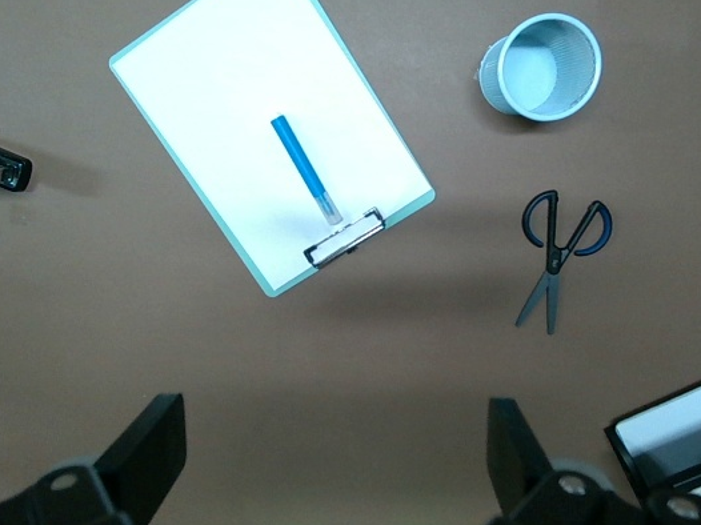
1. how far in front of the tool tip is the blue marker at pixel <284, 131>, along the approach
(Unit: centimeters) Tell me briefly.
About 38.7 centimeters along the axis.
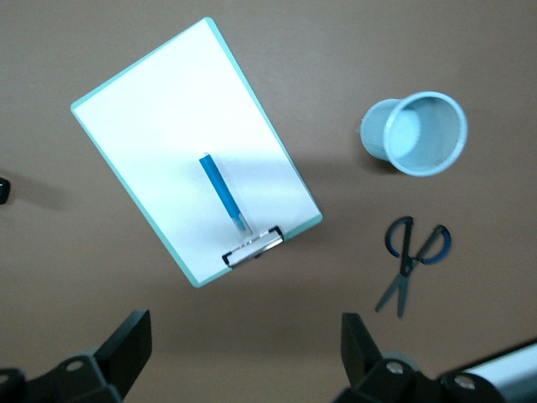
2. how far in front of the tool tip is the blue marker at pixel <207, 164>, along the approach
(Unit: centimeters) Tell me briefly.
About 28.1 centimeters along the axis.
